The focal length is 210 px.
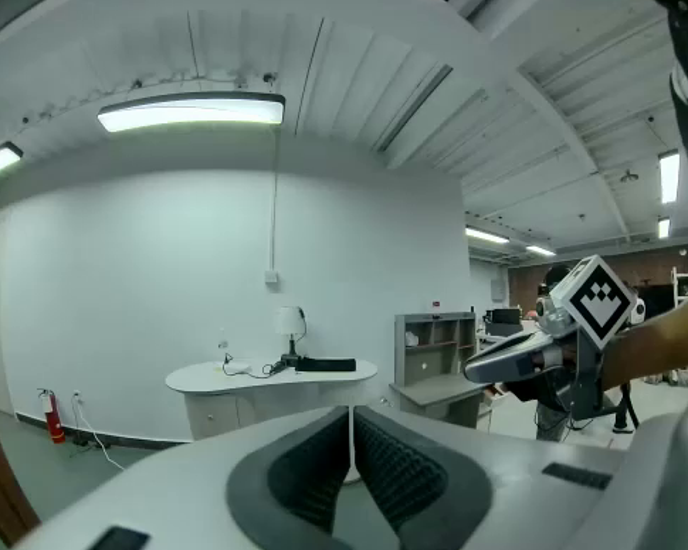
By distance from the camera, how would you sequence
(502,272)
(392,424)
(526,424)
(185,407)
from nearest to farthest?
(392,424)
(185,407)
(526,424)
(502,272)

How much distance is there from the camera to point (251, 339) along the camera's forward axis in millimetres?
1396

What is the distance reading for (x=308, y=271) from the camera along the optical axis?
1580 millimetres

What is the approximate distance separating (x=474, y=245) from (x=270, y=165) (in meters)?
4.281

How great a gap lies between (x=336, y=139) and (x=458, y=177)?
1.425 m

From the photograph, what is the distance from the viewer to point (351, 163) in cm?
180.6

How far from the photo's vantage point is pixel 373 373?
1059 millimetres

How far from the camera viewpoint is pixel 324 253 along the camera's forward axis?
1.632 metres

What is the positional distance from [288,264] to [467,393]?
5.652ft

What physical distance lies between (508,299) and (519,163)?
195.04 inches

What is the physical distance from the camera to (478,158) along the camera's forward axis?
1.842m

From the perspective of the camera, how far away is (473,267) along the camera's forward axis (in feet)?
16.179

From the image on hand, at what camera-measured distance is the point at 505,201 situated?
2.578 metres

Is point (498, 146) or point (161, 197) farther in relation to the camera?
point (498, 146)

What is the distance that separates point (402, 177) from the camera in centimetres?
195.0

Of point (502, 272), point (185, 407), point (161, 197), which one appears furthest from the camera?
point (502, 272)

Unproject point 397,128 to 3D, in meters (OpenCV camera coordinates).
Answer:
(0.442, -1.257, 1.640)

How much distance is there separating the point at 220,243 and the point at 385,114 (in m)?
1.578

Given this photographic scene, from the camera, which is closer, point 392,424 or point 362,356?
point 392,424

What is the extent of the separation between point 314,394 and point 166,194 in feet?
6.117

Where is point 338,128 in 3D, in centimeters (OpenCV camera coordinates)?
(-5.2, -124.0, 165.7)

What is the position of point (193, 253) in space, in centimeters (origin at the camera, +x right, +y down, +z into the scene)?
(-106.2, -18.1, 135.5)

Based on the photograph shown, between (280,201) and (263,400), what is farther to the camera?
(280,201)
